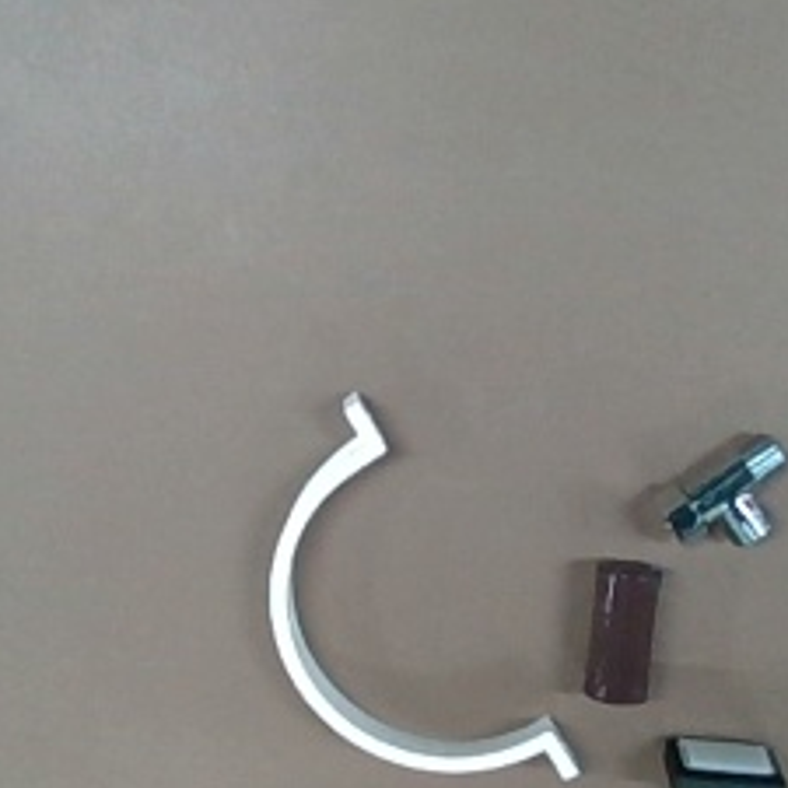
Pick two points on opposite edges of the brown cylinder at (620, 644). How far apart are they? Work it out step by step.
Real size ≈ 6.5 cm
Opposite edges: (615, 703), (629, 560)
Size in pixels = √((629 - 615)² + (703 - 560)²) = 144 px
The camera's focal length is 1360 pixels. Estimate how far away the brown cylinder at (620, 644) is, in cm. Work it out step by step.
Depth = focal length · real size / size in pixels = 1360 · 6.5 / 144 = 61.4 cm
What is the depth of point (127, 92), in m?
0.585
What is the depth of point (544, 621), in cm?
62.5
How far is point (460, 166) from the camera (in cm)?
58.5
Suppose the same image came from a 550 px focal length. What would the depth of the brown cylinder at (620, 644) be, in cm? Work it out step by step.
Depth = focal length · real size / size in pixels = 550 · 6.5 / 144 = 24.8 cm
